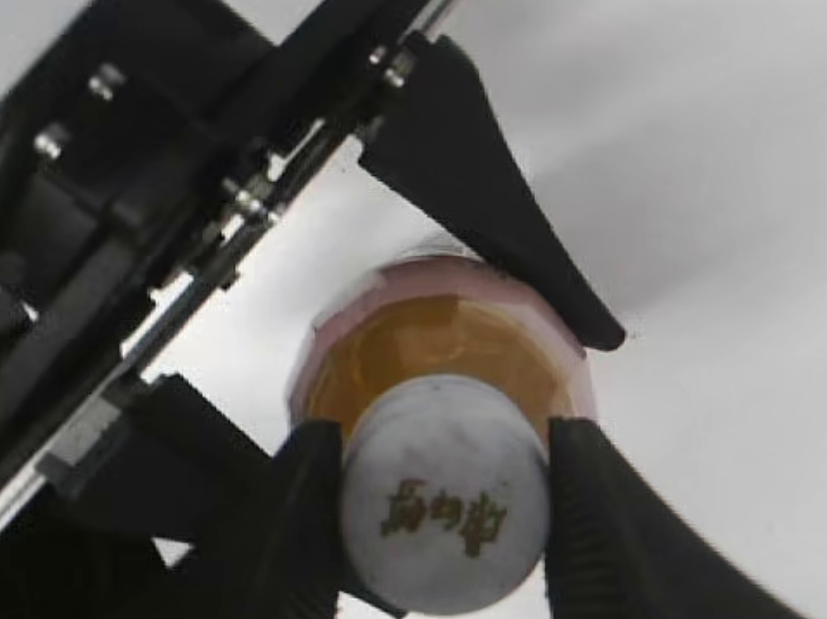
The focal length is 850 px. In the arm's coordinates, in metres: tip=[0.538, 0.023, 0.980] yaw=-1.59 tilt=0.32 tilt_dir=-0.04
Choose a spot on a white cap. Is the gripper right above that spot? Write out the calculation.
White cap: at (443, 516)
Where the gripper would land: (447, 485)
Error right in the image ≈ -0.001 m
Error up in the image ≈ 0.001 m
Image right, in the arm's axes = (cos(yaw), sin(yaw)) = (cos(-1.59), sin(-1.59)) = (-0.019, -1.000)
Image up, in the arm's axes = (-sin(yaw), cos(yaw)) = (1.000, -0.019)
Move = error right × image right + error up × image up = -0.001 × (-0.019, -1.000) + 0.001 × (1.000, -0.019) = (0.001, 0.001) m
New position = tip + move = (0.538, 0.023) + (0.001, 0.001) = (0.539, 0.024) m
Length of the move = √(0.001² + 0.001²) = 0.001 m
Lined up (within 0.02 m)? 0.001 < 0.02, so yes
